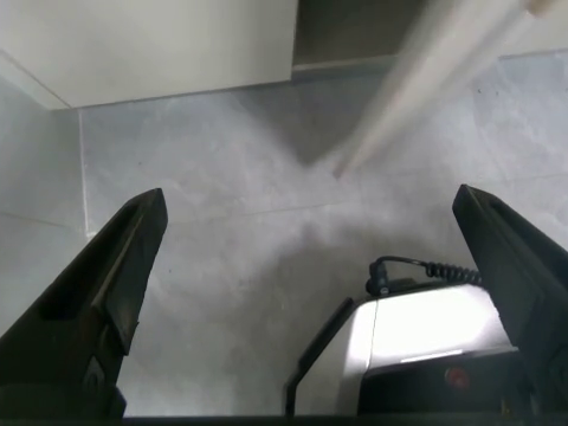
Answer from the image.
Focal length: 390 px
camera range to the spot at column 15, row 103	580 mm
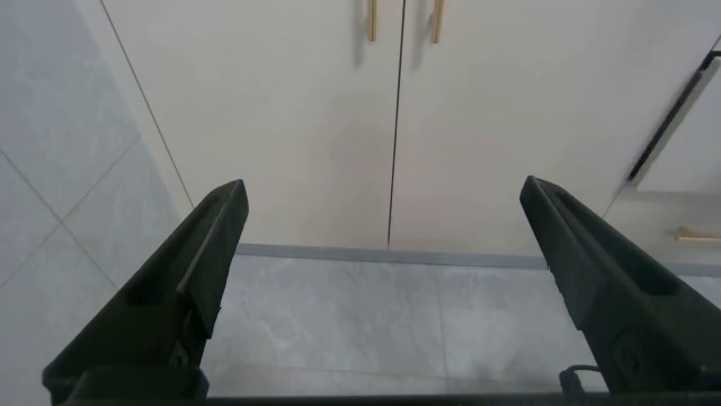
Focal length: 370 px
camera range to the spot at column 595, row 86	519 mm
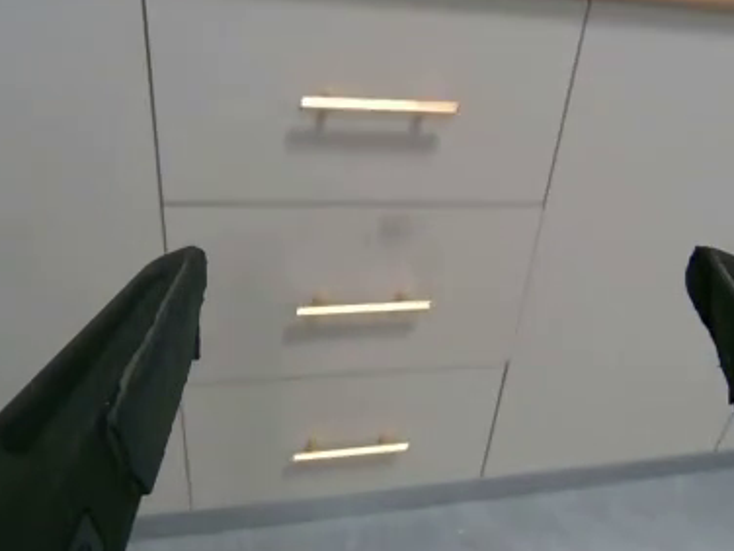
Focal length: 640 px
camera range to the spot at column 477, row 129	674 mm
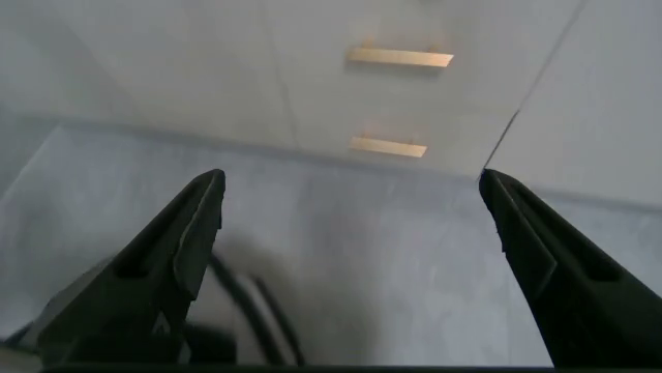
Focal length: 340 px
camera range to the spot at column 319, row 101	665 mm
